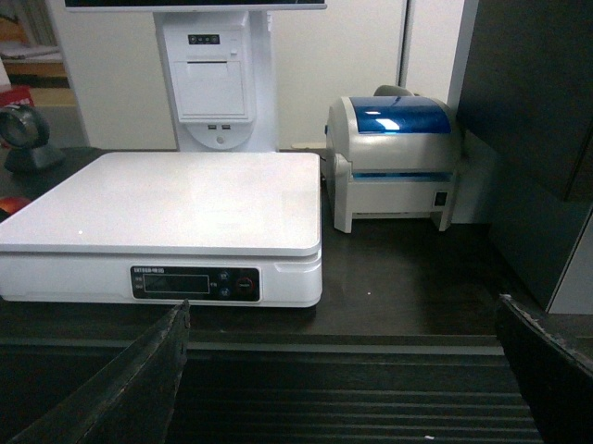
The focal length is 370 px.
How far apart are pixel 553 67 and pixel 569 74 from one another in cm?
2.4

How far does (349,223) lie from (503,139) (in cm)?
23.6

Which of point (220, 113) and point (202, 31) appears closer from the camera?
point (202, 31)

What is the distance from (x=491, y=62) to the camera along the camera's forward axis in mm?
408

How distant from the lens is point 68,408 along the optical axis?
0.067 m

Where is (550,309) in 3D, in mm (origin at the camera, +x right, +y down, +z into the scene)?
(270, 85, 405)

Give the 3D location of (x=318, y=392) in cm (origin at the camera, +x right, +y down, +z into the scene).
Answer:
(1.7, 18.4, 42.4)

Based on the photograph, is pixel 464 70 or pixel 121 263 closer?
pixel 121 263

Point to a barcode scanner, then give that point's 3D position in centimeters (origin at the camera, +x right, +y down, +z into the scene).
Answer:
[23,139], at (-56.8, -18.8, 75.9)

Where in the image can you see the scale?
(177, 198)

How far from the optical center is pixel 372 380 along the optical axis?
417 mm

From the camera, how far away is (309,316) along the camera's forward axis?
40.9cm

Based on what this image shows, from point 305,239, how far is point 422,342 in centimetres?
16.4

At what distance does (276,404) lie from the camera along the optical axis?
1.421 feet

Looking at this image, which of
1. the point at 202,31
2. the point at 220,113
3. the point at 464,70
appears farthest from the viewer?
the point at 220,113

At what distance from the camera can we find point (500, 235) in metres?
0.509

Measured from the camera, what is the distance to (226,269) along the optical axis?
1.225 ft

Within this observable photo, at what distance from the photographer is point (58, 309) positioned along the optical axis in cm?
41.4

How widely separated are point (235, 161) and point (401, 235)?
275 mm
